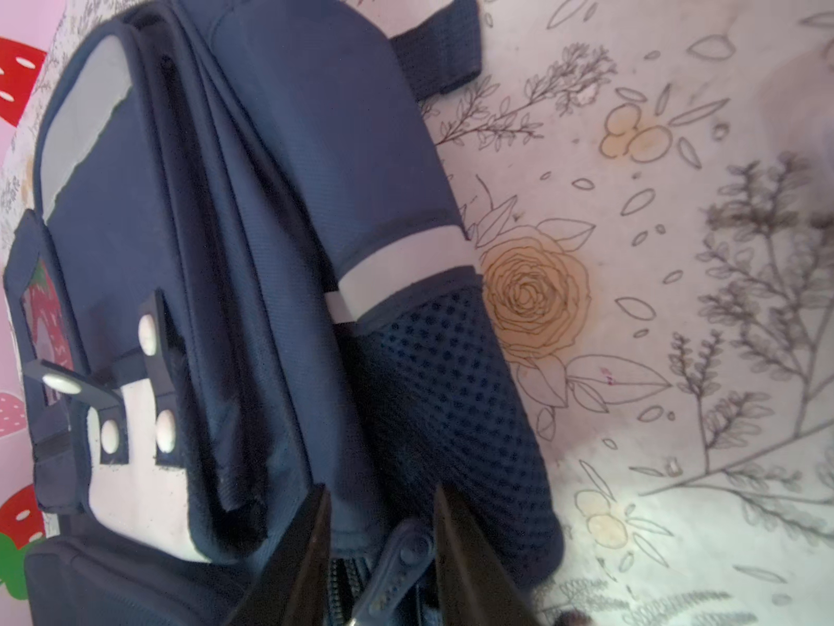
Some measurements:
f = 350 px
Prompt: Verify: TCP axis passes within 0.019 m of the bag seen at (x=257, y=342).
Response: No.

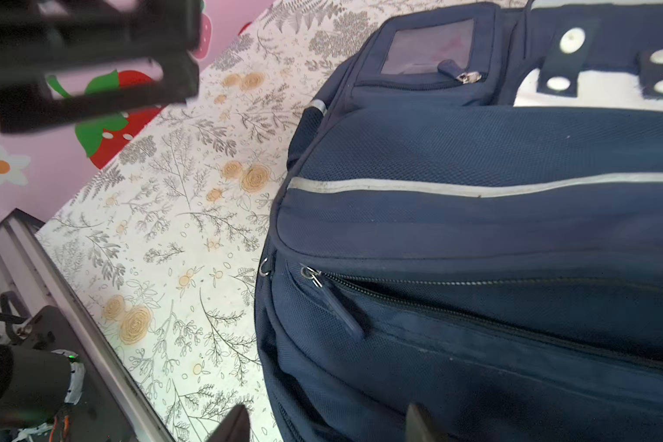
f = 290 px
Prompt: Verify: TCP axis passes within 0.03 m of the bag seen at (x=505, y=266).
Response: No.

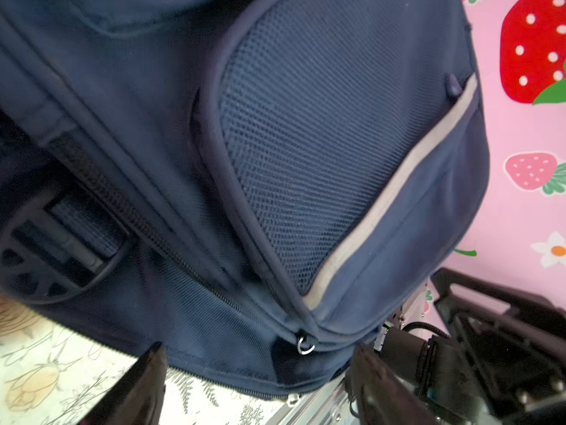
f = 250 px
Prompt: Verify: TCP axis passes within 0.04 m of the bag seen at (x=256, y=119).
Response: No.

